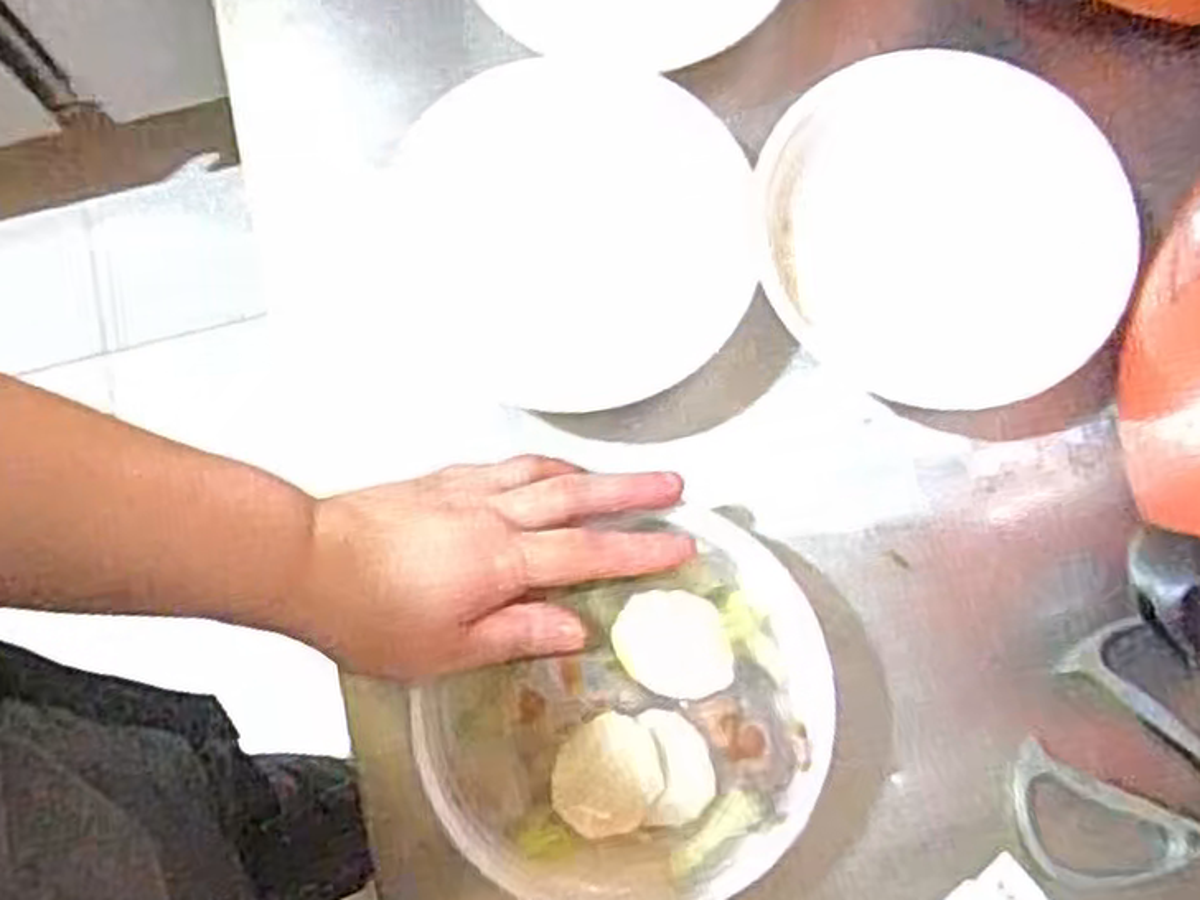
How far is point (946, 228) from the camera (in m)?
0.488
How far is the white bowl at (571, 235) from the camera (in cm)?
53.0
